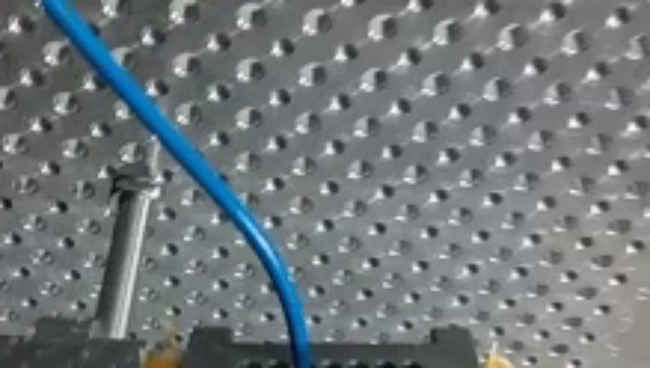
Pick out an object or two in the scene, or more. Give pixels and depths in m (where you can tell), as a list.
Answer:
- blue cable (132,84)
- table (606,99): 0.299 m

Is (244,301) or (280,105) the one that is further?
(244,301)

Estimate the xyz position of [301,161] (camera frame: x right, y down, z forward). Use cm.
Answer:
(-0.9, -0.8, 32.2)

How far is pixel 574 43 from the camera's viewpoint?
28.5 centimetres

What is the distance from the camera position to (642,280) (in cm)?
36.2

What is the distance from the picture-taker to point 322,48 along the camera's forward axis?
28.4cm

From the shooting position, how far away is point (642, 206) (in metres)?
0.332

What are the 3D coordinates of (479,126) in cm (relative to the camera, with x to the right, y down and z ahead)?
(5.2, -1.9, 30.6)

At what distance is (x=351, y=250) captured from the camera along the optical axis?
0.351 metres

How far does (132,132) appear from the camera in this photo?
0.309m

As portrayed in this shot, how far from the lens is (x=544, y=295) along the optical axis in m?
0.369

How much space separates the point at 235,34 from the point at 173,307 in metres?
0.143

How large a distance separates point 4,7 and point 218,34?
0.211 ft

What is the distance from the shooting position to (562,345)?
0.397 metres

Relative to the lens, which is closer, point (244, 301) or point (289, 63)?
point (289, 63)

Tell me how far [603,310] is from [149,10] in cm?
22.6

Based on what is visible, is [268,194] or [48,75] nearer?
[48,75]

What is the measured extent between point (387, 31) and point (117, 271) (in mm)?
118
